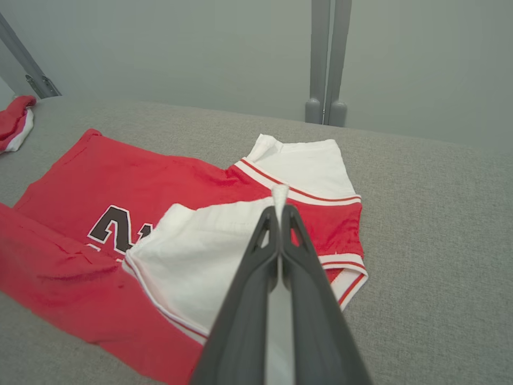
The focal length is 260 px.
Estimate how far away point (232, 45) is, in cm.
63.9
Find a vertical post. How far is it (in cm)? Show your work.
Position in the image: (325, 58)
Endpoints: (310, 61), (344, 63)
Span in the image = sqrt((344 - 310)**2 + (63 - 61)**2) = 34 px
Real span ~ 7.7 cm
Distance from the camera = focal length * real span / span in the image = 260 * 7.7 / 34 = 58.9 cm
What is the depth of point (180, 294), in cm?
15.8
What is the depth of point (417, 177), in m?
0.33
